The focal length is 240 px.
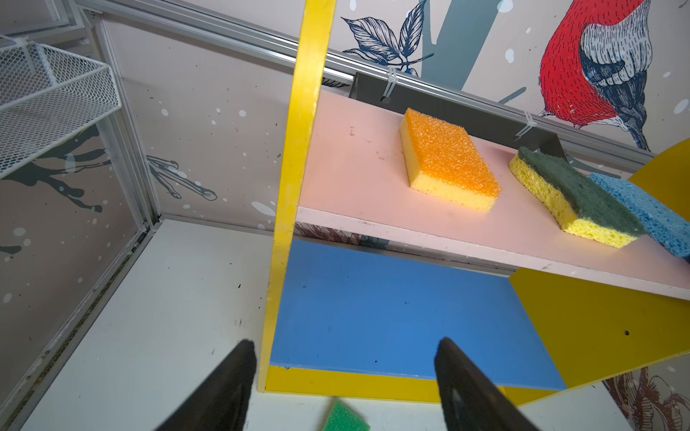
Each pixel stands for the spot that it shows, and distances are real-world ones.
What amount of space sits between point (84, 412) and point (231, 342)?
19.6cm

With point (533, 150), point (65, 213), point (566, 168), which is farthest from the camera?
point (533, 150)

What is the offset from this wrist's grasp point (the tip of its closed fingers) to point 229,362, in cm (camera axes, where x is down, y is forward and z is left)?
(-0.5, -1.6, 3.6)

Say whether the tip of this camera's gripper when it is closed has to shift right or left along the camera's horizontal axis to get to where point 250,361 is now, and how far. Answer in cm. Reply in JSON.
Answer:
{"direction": "left", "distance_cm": 3.4}

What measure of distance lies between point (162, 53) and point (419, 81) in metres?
0.436

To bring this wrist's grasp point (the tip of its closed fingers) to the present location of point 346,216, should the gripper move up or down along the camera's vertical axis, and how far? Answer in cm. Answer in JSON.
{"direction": "up", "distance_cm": 4.7}

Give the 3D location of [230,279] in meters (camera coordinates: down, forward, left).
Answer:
(0.142, 0.530, 0.247)

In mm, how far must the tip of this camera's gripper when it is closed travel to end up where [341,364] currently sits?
289

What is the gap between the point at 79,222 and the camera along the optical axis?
43.8cm

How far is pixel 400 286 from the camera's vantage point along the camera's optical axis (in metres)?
0.456

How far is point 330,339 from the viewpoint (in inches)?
14.15

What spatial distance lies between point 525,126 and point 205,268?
69.8 cm

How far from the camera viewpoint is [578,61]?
1.454 ft

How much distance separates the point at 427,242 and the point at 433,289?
1.153 feet

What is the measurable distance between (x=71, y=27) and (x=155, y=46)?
0.094 meters

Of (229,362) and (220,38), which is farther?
(220,38)

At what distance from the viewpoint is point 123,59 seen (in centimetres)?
41.1

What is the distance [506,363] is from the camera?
40.7 centimetres

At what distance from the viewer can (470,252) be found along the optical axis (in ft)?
0.564

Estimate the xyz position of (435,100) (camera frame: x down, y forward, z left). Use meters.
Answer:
(-0.177, 0.417, -0.158)

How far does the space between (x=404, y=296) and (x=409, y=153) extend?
11.89 inches

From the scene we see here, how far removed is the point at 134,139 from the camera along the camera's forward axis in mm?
492

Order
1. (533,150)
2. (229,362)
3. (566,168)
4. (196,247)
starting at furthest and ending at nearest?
1. (196,247)
2. (533,150)
3. (566,168)
4. (229,362)

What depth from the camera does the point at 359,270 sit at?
0.457 m

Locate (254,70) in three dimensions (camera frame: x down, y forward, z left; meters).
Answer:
(-0.233, 0.432, 0.159)

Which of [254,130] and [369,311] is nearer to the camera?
[369,311]

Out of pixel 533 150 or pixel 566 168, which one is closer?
pixel 566 168
